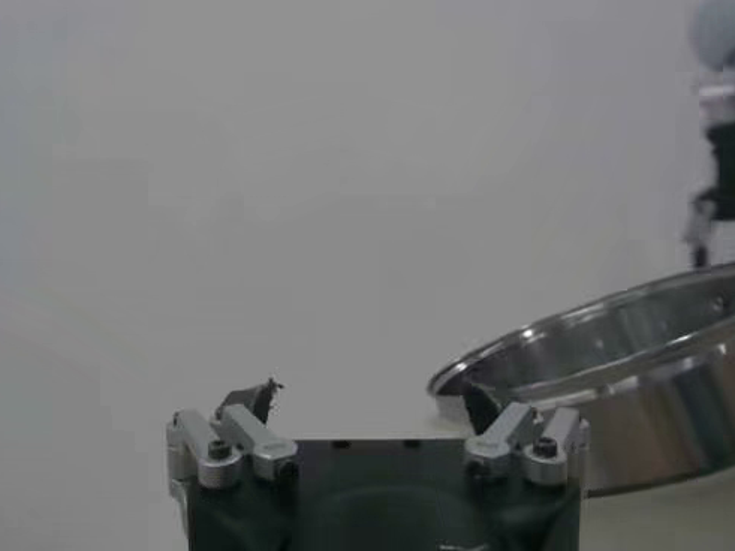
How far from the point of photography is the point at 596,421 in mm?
280

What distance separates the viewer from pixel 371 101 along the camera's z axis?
0.766m

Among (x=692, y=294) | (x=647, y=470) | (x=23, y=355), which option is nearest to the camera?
(x=647, y=470)

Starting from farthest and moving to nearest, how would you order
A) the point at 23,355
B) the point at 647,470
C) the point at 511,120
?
1. the point at 511,120
2. the point at 23,355
3. the point at 647,470

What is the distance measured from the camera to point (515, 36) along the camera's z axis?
0.843 meters

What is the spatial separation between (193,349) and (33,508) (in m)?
0.280

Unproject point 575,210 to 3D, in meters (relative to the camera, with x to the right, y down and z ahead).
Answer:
(0.338, -0.105, 0.823)

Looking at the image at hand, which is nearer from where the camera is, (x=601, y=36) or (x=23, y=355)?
(x=23, y=355)

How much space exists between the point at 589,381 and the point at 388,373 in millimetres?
451

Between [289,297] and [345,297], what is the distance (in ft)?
0.265

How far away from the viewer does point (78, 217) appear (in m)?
0.646

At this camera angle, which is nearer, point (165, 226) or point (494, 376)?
point (494, 376)

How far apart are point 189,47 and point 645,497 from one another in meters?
0.749

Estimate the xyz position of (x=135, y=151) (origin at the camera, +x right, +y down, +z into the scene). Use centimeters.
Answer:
(-32.4, -17.2, 67.3)

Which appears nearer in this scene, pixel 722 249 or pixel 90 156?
pixel 90 156

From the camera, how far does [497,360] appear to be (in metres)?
0.511

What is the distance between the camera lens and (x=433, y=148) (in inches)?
30.80

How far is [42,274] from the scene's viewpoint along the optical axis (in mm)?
629

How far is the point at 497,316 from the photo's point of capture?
0.765 metres

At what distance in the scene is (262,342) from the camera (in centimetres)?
68.4

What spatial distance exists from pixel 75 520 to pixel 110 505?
45 millimetres

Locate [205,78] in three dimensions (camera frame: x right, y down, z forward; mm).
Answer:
(-235, -285, 708)

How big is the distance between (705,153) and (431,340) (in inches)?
23.94
